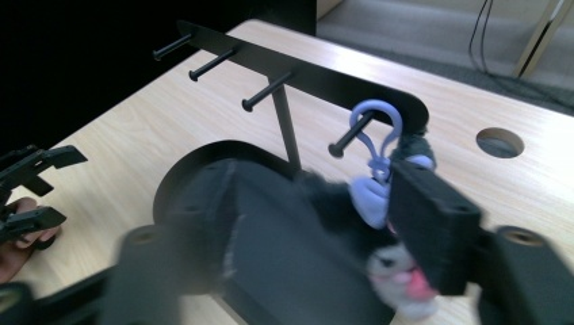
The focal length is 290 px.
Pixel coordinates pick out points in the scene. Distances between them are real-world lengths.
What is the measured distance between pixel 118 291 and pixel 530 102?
1.673m

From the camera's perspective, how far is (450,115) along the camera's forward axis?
38.9cm

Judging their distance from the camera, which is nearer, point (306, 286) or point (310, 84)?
point (310, 84)

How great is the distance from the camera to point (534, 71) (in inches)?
50.67

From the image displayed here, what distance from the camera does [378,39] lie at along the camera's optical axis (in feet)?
5.451

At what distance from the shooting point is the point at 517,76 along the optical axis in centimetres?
134.0

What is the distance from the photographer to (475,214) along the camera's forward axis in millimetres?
66

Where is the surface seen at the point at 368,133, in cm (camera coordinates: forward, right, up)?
(39.4, 11.2, 4.0)

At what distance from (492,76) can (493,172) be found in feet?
4.588

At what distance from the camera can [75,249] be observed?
0.362 m

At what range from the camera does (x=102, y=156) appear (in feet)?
1.511

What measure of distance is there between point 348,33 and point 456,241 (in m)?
1.896

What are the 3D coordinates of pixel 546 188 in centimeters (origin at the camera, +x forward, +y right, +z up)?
(30.6, 27.4, -2.7)

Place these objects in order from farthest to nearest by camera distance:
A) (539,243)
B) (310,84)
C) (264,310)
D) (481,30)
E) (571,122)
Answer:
(481,30)
(571,122)
(264,310)
(310,84)
(539,243)

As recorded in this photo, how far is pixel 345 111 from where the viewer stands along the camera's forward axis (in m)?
0.428

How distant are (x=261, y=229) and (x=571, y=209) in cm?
31.5

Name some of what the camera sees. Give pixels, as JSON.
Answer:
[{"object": "toy", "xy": [400, 275]}, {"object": "lavender clip", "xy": [375, 136]}]

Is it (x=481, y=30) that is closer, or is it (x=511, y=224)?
(x=511, y=224)
